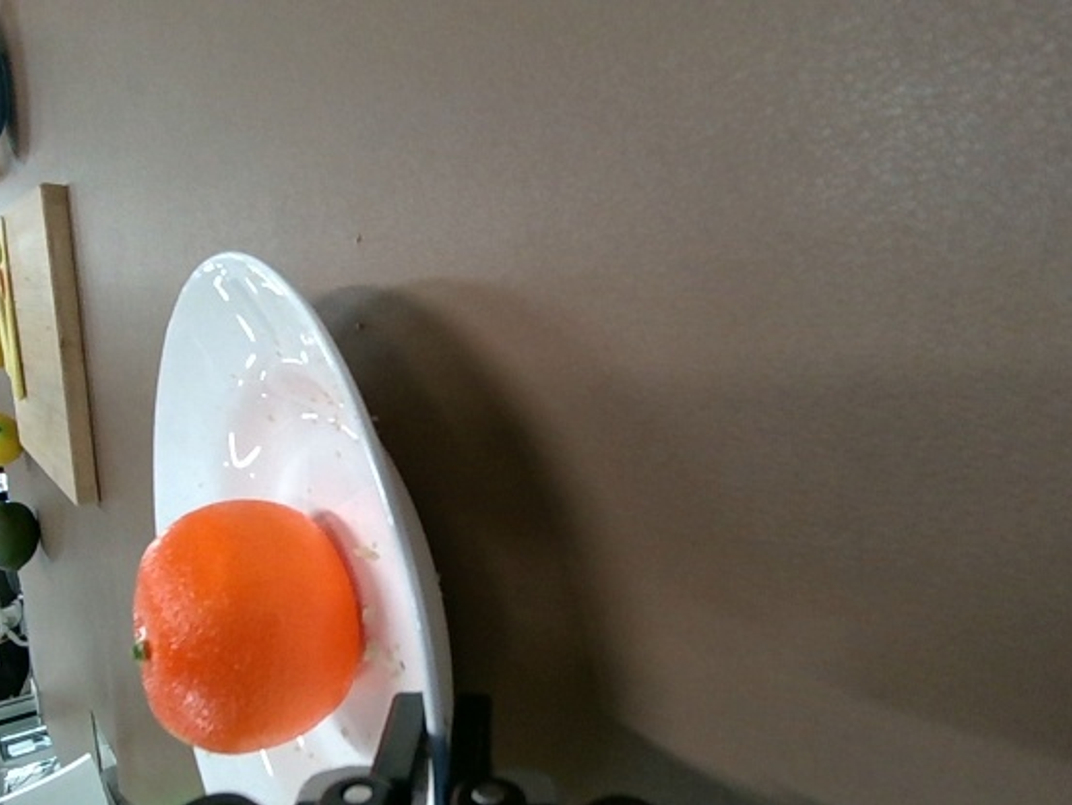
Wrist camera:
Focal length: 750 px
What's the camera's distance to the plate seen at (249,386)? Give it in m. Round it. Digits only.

0.23

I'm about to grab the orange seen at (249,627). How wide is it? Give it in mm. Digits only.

60

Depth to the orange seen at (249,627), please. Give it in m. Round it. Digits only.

0.19

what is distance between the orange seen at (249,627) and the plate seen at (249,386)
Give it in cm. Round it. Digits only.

8

